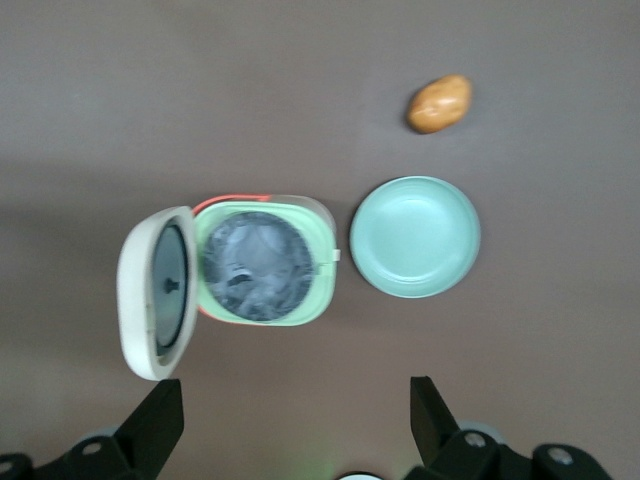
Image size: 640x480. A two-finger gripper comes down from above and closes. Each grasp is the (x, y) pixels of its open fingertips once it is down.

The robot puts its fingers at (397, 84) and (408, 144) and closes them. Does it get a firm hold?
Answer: No

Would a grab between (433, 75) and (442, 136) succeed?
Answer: Yes

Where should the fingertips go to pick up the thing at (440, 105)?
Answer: [[427, 78], [449, 133]]

